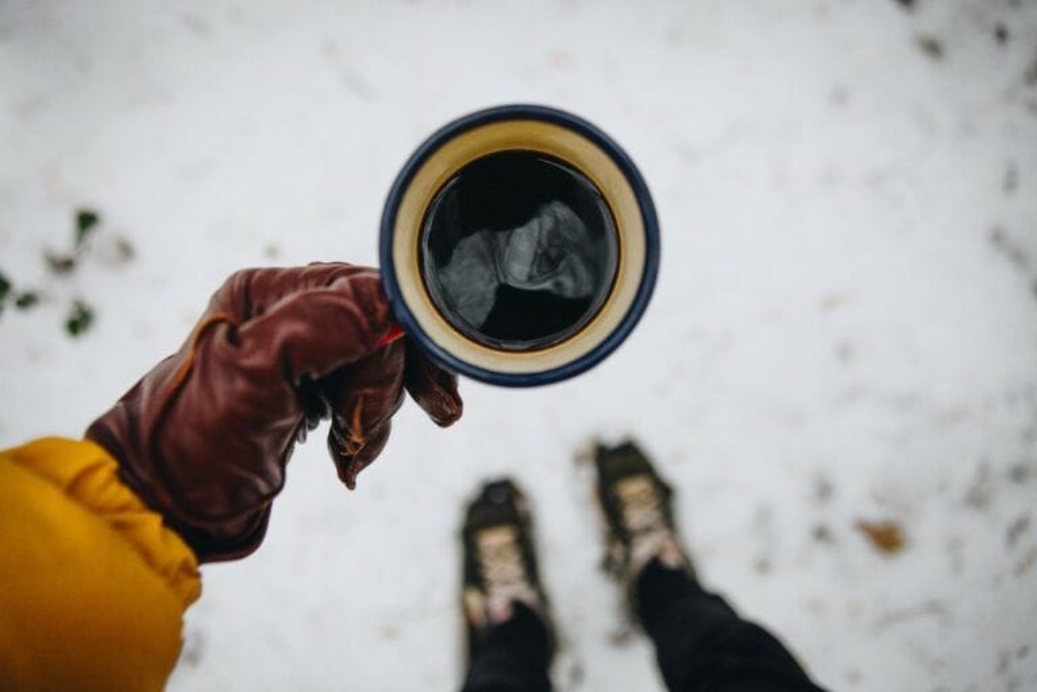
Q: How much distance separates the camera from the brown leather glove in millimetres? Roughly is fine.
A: 283
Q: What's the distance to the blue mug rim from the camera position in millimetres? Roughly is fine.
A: 268
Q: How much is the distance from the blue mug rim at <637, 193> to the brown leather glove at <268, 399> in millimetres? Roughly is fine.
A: 144
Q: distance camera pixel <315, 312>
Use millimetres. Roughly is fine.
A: 286
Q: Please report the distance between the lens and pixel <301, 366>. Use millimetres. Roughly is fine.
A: 285
